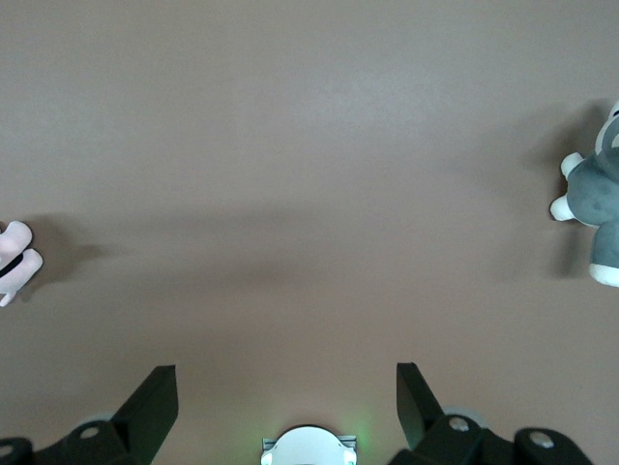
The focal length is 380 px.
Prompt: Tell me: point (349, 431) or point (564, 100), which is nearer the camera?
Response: Point (564, 100)

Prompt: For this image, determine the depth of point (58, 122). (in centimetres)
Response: 60.9cm

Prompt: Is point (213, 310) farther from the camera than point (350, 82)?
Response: Yes

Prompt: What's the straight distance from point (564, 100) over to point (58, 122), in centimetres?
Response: 82.0cm

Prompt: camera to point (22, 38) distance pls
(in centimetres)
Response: 58.2cm

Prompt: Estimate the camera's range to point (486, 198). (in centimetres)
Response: 62.7cm

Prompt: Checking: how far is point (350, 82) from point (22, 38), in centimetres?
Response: 51.8cm

